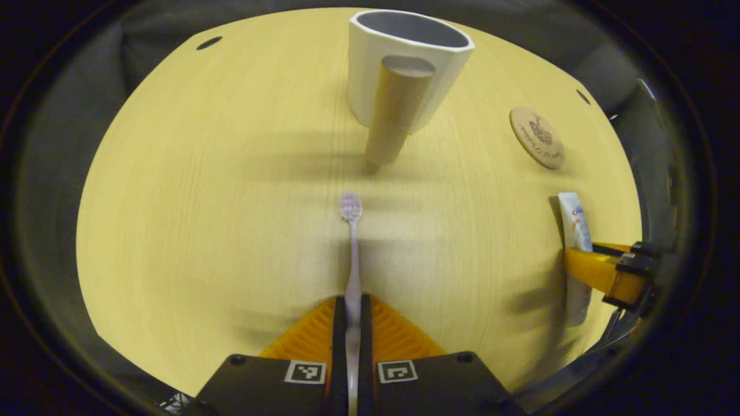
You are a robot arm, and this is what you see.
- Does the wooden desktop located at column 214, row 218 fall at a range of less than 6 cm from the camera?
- No
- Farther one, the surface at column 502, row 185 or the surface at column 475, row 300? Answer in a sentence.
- The surface at column 502, row 185 is farther.
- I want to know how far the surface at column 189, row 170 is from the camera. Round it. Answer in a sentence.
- That's 15 cm.
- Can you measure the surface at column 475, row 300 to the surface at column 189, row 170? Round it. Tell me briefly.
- Roughly 27 cm.
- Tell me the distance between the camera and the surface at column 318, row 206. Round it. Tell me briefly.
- Somewhere near 15 cm.
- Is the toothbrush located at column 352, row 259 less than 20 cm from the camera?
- Yes
